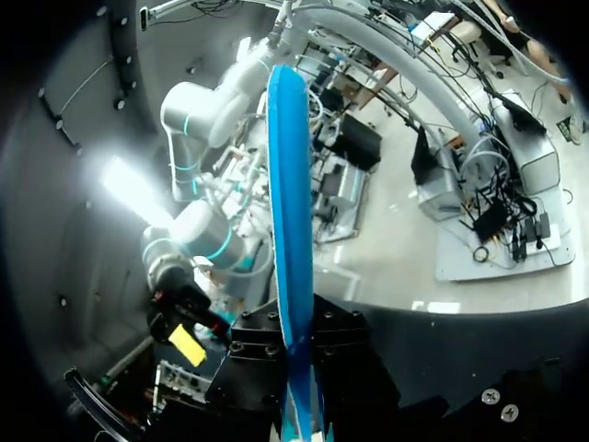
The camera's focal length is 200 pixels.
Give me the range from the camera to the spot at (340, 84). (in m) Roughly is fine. approximately 3.1 m
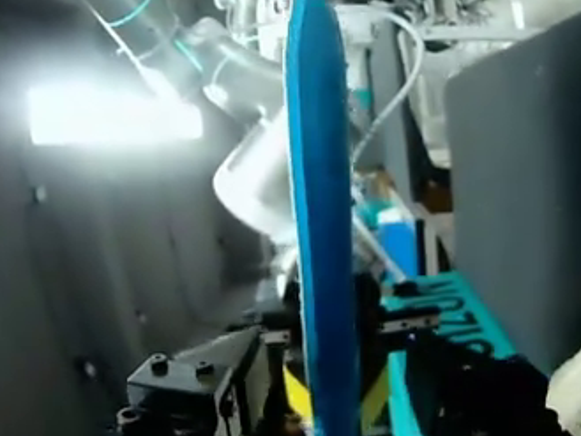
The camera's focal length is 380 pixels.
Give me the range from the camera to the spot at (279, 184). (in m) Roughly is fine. approximately 0.4 m
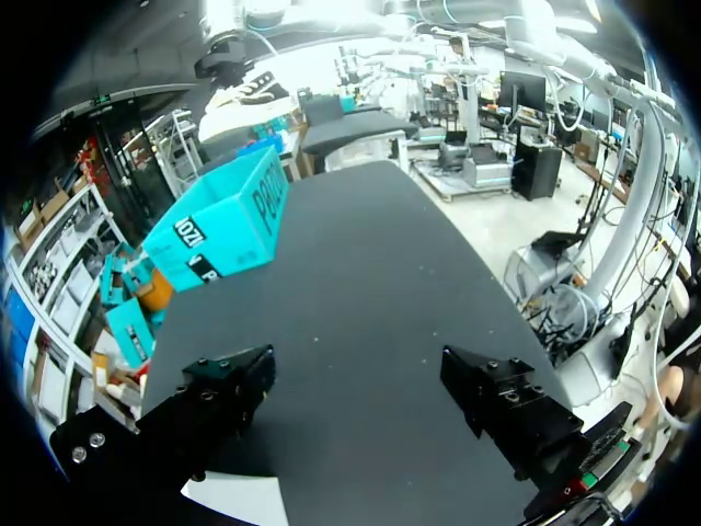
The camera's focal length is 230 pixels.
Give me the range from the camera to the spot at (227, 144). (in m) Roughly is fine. approximately 1.3 m
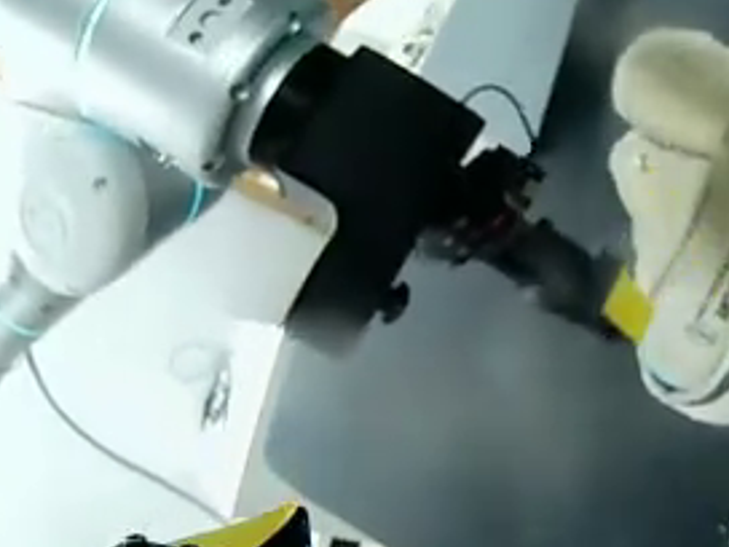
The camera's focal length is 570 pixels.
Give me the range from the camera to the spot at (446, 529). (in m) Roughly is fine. approximately 0.4 m
